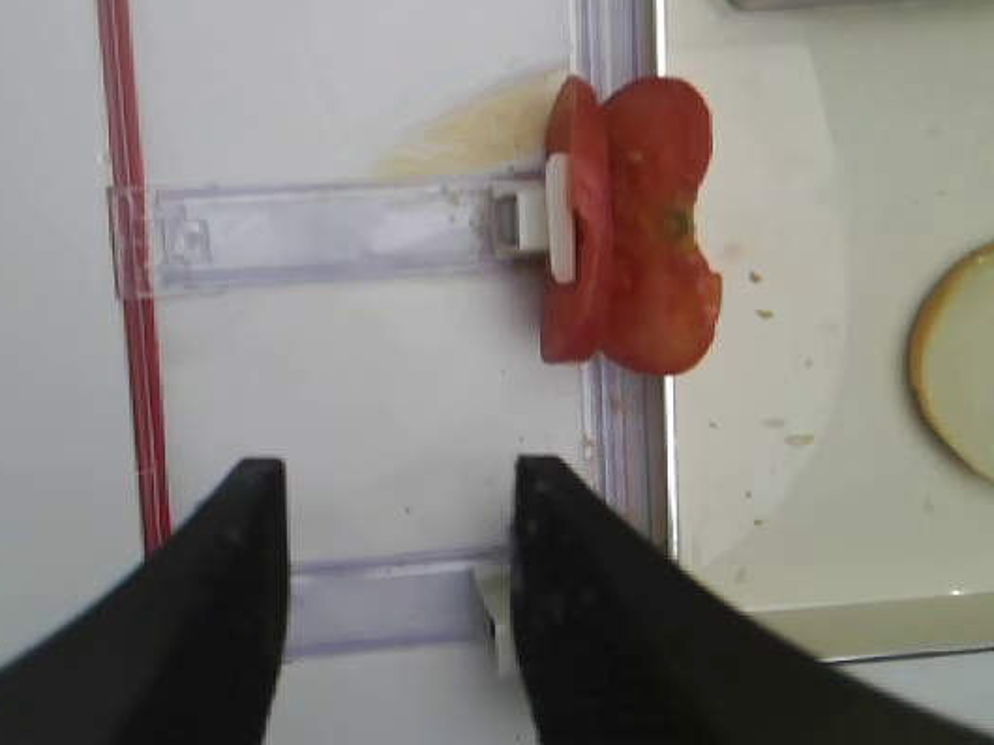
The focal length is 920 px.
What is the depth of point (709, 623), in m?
0.078
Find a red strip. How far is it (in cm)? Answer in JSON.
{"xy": [154, 438], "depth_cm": 33.5}
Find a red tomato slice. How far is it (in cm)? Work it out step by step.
Location: (662, 318)
Edges: (661, 372), (663, 79)
Size in the image = sqrt((663 - 661)^2 + (372 - 79)^2) = 293 px
Real size: about 9.0 cm
Distance from the camera = focal length * real size / size in the image = 920 * 9.0 / 293 = 28.3 cm
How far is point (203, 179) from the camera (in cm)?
32.6
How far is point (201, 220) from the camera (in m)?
0.328
